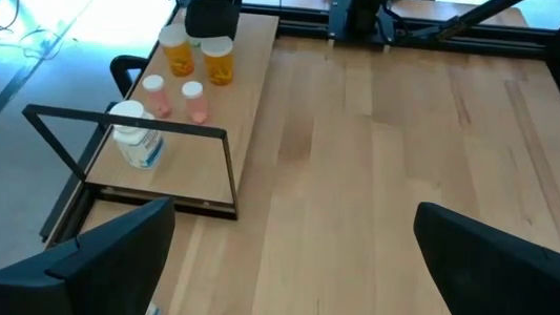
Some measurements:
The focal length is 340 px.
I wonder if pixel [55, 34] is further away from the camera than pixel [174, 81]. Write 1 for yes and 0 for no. 1
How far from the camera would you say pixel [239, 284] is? 0.405m
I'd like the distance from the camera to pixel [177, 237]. 0.434m
